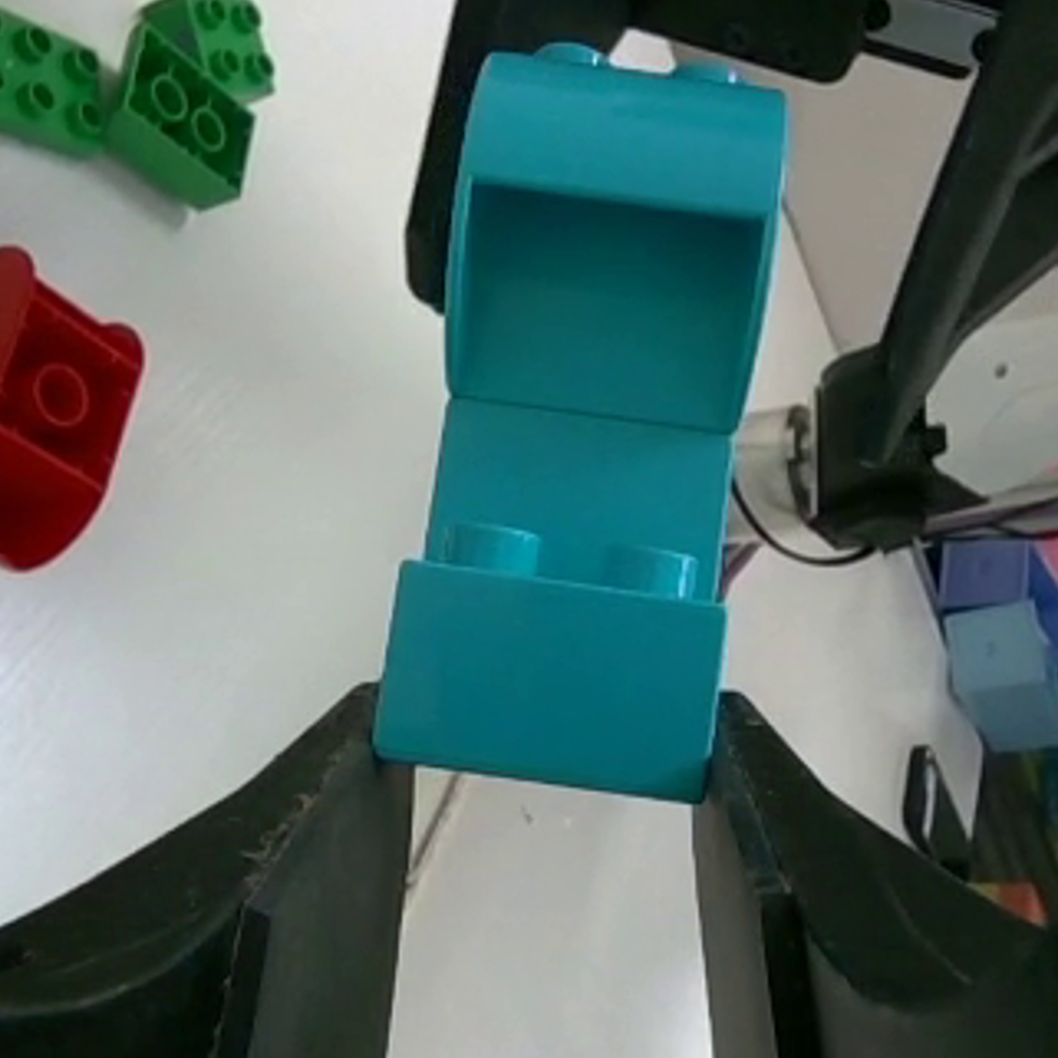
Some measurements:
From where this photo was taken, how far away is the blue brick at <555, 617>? Approx. 0.124 metres.
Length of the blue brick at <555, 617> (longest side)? Approx. 0.071 metres.
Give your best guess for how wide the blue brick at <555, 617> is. Approx. 0.031 metres.
